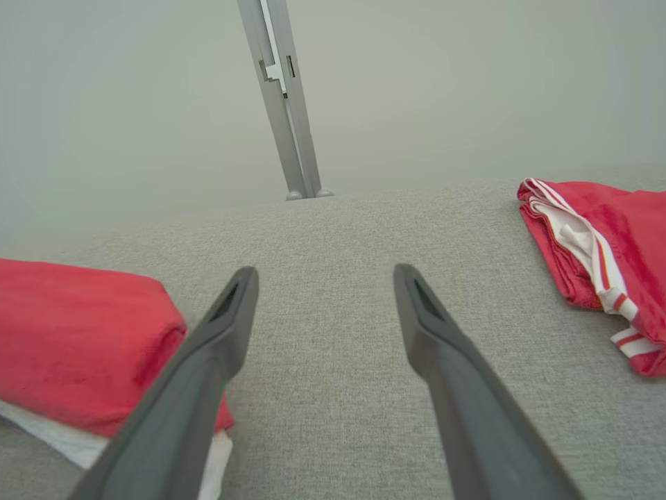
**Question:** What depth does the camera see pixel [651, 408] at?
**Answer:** The camera is 7.0in from pixel [651, 408].

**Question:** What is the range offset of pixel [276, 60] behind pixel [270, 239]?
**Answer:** My estimate is 9.5in.

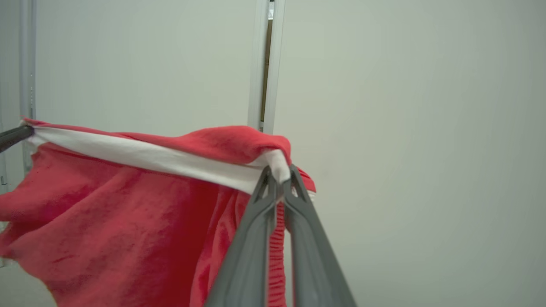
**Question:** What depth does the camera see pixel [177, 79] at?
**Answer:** The camera is 26.9in from pixel [177, 79].

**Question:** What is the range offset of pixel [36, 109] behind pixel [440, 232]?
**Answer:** My estimate is 10.9in.

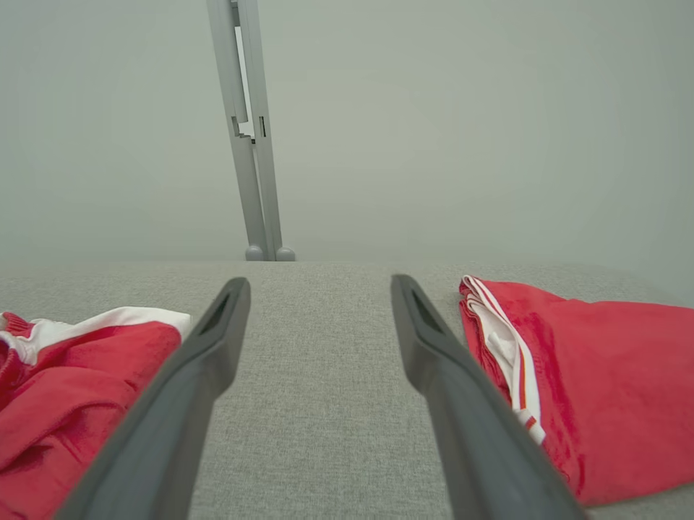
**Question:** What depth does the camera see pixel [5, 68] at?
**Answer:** The camera is 22.9in from pixel [5, 68].

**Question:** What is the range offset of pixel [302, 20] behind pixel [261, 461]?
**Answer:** My estimate is 13.0in.

